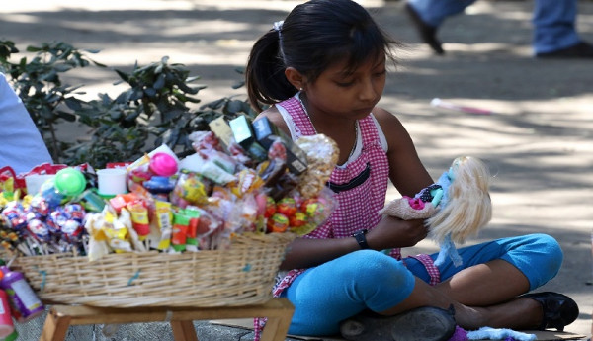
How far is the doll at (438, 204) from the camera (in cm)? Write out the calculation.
Endpoints: (379, 214), (488, 172)
Physical size ≈ 30.4 cm
Size in pixels = sqrt((488 - 379)^2 + (214 - 172)^2) = 117 px
Focal length ≈ 2170 px
Depth = focal length * physical size / size in pixels = 2170 * 30.4 / 117 = 563.8 cm
